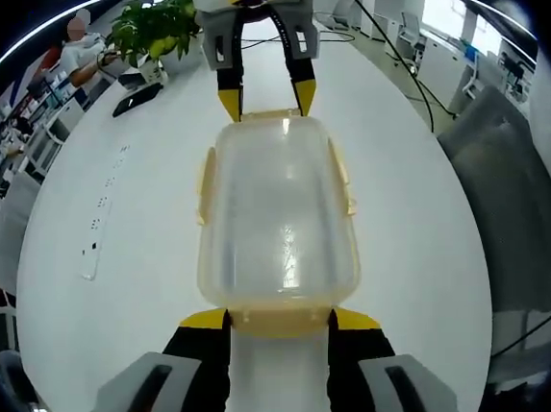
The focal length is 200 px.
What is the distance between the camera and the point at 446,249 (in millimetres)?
180

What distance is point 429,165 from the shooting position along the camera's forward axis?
242 mm

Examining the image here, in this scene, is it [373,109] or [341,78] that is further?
[341,78]

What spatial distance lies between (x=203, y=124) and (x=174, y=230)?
19.3cm

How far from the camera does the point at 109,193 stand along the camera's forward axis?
0.27 meters

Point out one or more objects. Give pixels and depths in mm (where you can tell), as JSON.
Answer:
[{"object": "power strip", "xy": [89, 263]}, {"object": "container", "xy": [279, 214]}, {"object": "white table", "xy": [130, 229], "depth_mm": 229}]

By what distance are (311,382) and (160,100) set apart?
60.4cm

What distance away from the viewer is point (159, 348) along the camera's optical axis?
0.15 m

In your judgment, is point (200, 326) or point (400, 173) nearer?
point (200, 326)

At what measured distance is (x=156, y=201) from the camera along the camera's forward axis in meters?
0.24

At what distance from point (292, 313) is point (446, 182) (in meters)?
0.30

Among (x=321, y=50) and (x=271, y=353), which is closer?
(x=271, y=353)

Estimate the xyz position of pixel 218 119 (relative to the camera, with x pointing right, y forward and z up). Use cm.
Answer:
(-9.7, 31.7, 14.9)

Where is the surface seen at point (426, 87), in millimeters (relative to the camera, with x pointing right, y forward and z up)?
(2233, 2021, 1824)

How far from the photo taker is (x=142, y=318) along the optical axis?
0.17 m

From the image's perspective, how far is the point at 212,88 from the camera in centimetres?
38.5

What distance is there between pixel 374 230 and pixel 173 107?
1.457 ft

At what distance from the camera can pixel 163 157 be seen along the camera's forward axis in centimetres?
28.6
